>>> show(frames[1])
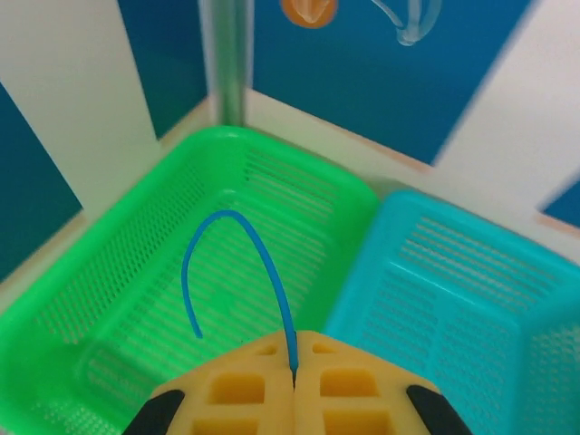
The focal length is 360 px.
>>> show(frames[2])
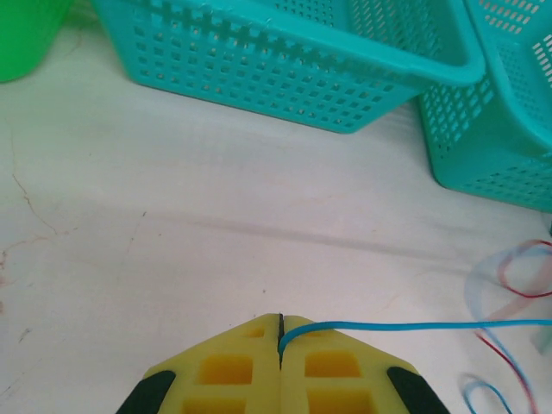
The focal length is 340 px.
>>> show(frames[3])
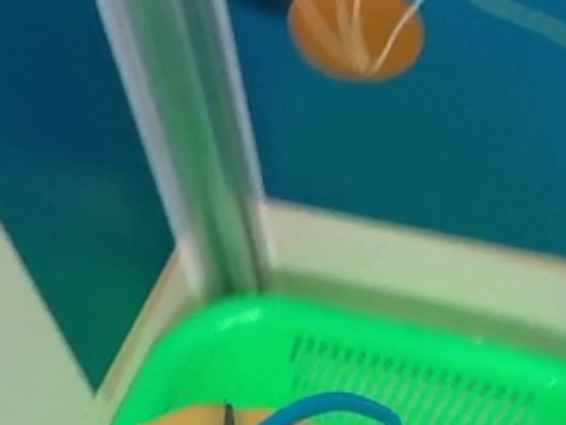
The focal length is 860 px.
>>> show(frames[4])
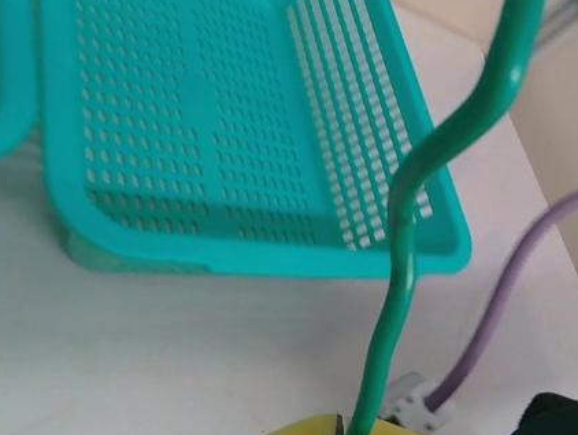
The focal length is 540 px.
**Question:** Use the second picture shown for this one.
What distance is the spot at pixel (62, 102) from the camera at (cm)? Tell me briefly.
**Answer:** I'd estimate 23.1 cm.

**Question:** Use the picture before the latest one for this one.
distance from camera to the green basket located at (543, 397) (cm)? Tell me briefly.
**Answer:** I'd estimate 44.5 cm.

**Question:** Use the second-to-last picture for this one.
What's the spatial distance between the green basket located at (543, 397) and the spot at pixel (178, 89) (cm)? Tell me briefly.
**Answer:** The distance is about 23.7 cm.

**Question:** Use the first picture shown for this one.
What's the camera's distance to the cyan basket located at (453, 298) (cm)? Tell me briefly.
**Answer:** Estimated at 45.5 cm.

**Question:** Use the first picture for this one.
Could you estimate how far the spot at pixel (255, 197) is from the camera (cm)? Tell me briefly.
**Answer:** Around 50.5 cm.

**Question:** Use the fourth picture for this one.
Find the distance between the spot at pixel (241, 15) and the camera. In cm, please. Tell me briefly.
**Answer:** Roughly 48.8 cm from the viewpoint.

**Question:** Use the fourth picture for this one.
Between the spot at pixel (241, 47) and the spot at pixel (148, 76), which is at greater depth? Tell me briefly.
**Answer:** The spot at pixel (241, 47) is the more distant one.

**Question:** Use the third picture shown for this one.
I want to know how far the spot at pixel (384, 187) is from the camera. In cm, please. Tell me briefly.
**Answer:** Estimated at 44.3 cm.

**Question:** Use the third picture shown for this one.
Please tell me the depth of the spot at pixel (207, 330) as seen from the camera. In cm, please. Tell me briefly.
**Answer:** Looks like 47.5 cm.

